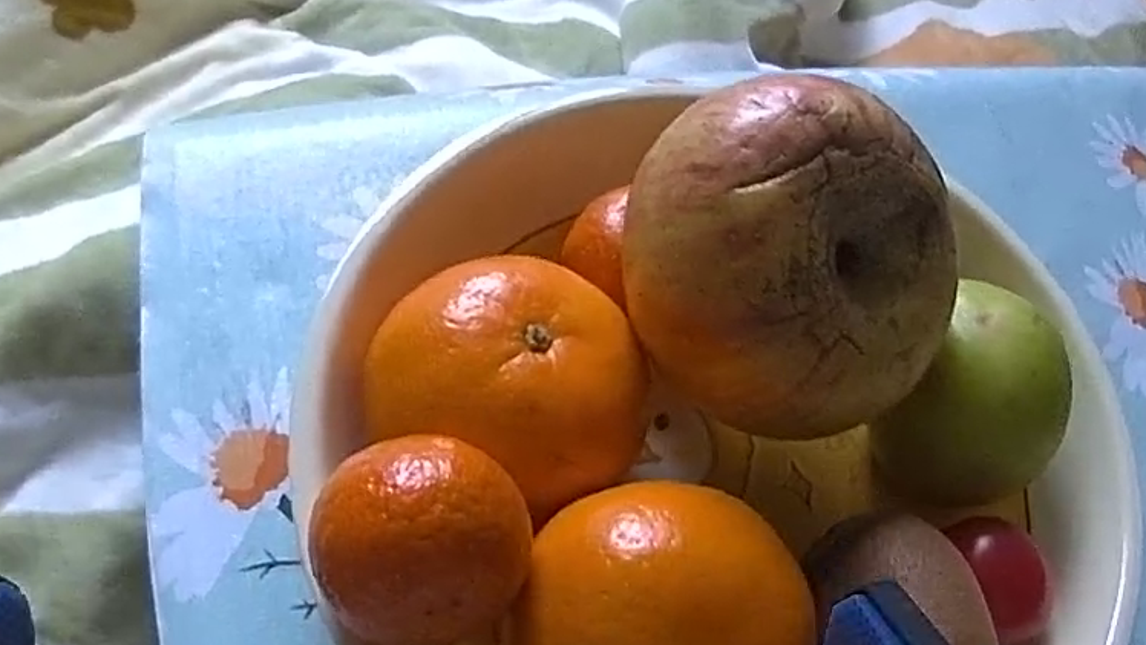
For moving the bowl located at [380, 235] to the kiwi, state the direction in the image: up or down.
down
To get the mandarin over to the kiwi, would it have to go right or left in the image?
right
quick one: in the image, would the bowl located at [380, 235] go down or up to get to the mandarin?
down
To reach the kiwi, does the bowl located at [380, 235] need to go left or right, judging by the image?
right
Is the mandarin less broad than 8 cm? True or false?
true
